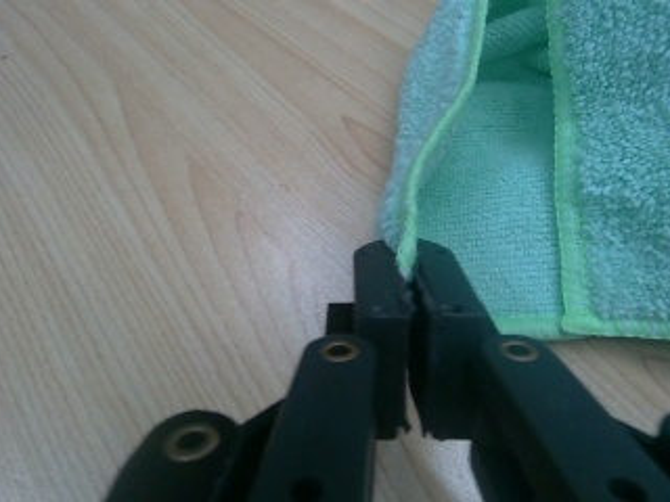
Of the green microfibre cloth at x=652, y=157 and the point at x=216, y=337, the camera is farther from the point at x=216, y=337.
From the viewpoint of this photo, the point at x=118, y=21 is 221 millimeters away.
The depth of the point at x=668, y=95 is 105 millimeters.
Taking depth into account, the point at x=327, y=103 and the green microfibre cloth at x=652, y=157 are 114 millimeters apart.
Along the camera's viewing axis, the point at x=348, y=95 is 182 millimeters out.
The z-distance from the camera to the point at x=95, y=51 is 211 millimeters.
